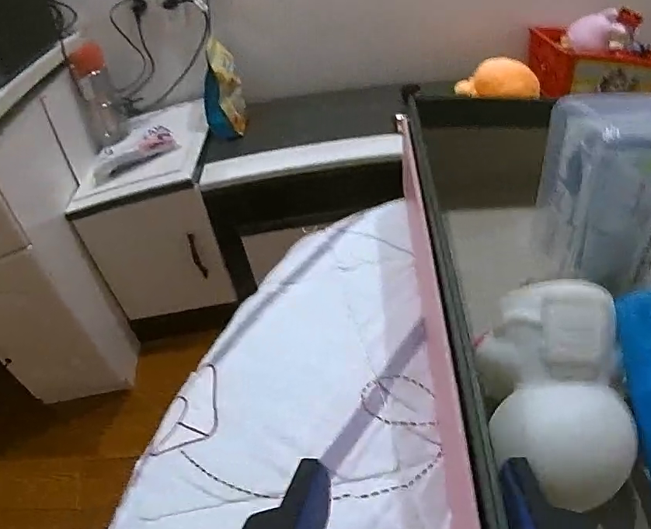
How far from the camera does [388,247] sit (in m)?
0.234

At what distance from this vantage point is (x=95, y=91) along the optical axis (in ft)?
3.223

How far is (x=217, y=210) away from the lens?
38.15 inches

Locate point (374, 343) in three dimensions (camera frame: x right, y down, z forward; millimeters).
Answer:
(20, 32, 192)

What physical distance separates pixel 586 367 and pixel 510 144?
0.500 feet

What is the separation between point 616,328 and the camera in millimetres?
125

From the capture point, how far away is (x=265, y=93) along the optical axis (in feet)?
3.892

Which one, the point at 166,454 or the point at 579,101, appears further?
the point at 166,454

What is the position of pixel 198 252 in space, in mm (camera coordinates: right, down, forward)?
(-275, -33, 1012)

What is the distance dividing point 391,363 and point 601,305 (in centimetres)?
8.7

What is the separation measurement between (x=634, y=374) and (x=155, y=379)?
1131 millimetres

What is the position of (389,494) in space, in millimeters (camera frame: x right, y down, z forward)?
(20, 75, 144)

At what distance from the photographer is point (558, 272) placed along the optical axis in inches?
6.55

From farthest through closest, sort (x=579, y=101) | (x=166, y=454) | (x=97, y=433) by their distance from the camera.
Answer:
1. (x=97, y=433)
2. (x=166, y=454)
3. (x=579, y=101)

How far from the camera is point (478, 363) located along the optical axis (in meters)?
0.139

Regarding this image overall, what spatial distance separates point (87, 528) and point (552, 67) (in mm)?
1483

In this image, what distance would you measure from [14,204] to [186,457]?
2.586 feet

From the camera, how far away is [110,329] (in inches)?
40.84

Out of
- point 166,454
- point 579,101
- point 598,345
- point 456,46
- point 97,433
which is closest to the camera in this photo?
point 598,345

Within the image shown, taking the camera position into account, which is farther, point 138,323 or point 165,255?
point 138,323

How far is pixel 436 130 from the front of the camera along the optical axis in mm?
233

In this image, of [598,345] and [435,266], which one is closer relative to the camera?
[598,345]

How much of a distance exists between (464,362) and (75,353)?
106.2 cm
